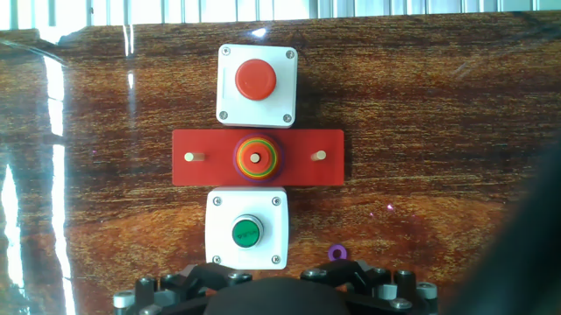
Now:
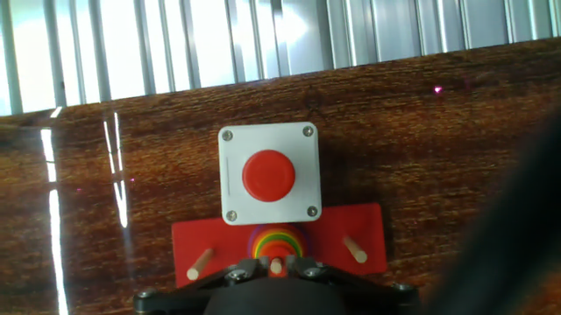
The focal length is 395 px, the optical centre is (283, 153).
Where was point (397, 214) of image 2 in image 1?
[357, 143]
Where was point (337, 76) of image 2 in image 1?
[320, 25]
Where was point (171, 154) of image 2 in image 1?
[177, 74]
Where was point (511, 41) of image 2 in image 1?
[462, 12]
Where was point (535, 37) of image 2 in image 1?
[481, 11]
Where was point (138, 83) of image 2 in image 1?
[156, 14]
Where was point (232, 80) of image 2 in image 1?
[233, 20]
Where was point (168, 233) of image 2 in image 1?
[169, 139]
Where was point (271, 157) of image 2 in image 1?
[259, 65]
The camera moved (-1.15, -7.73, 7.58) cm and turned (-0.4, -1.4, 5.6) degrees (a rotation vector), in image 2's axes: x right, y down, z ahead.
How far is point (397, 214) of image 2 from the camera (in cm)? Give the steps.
Same point in image 1: (357, 143)
Lens distortion: small
Without the rotation = (357, 143) rotated by (0.4, 1.4, -5.6) degrees = (366, 133)
Disparity in y = 133 - 214 = -81 px
Pixels from centre = 133 - 153 = -20 px
Depth = (focal length * move down - pixels from centre * move ahead) / disparity = (395 * (-7.73) - (-20) * 7.58) / (-81) = (-3053.35 - (-151.6)) / (-81) = -2901.75 / (-81) = 35.8 cm
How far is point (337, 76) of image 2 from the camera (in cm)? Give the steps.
Same point in image 1: (320, 25)
Lens distortion: small
Without the rotation = (320, 25) rotated by (0.4, 1.4, -5.6) degrees = (317, 18)
Disparity in y = 18 - 76 = -58 px
Pixels from centre = 18 - 153 = -135 px
Depth = (focal length * move down - pixels from centre * move ahead) / disparity = (395 * (-7.73) - (-135) * 7.58) / (-58) = (-3053.35 - (-1023.3)) / (-58) = -2030.05 / (-58) = 35.0 cm
